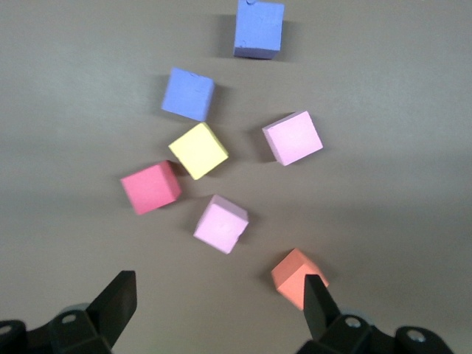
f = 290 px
Plotting raw top-origin pixel (x, y) centers on a standard y-up chart, which point sits nearer the chart's top, the pink block at pixel (292, 136) or the orange block at pixel (289, 273)?
Answer: the orange block
Consider two statements: the orange block at pixel (289, 273) is to the right of the yellow block at pixel (197, 149), and the orange block at pixel (289, 273) is to the left of the yellow block at pixel (197, 149). Which statement fails, the first claim or the second claim?
Answer: the second claim
To push the orange block at pixel (289, 273) closer to the yellow block at pixel (197, 149), which way in the camera image should the gripper shove it, right or left?
Answer: left
